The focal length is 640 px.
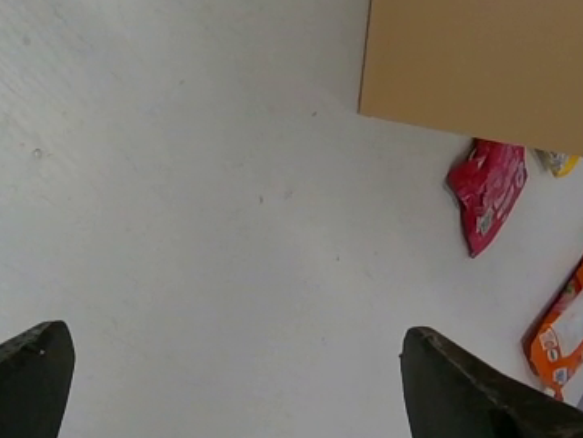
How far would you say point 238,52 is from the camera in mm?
303

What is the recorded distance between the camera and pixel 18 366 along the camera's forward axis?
0.373ft

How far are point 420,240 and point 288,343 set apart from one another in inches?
5.26

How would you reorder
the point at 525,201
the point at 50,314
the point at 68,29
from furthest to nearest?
the point at 525,201 → the point at 50,314 → the point at 68,29

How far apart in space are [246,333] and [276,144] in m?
0.107

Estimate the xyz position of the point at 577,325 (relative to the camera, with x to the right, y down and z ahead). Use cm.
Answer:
(29.5, 11.1, 66.3)

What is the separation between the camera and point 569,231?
643 mm

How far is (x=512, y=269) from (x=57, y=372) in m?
0.505

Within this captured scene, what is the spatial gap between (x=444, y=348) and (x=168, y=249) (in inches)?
7.97

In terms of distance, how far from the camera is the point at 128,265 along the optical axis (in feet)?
0.952

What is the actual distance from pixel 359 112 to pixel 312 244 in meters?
0.081

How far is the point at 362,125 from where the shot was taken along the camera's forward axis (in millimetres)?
380

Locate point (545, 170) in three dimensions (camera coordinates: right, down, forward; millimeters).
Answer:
(219, -41, 566)

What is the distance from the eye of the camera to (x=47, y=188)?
0.253m

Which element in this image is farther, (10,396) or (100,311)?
(100,311)

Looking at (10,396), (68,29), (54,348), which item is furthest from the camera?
(68,29)

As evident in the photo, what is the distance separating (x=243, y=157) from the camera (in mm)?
322

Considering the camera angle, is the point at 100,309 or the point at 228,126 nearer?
the point at 100,309

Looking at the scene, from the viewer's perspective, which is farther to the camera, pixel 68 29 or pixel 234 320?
pixel 234 320

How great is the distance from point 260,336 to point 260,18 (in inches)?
6.83

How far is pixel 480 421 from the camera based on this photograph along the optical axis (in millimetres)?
95

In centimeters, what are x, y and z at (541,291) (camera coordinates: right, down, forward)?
(24.7, 7.3, 63.7)

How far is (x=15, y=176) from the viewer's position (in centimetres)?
24.3
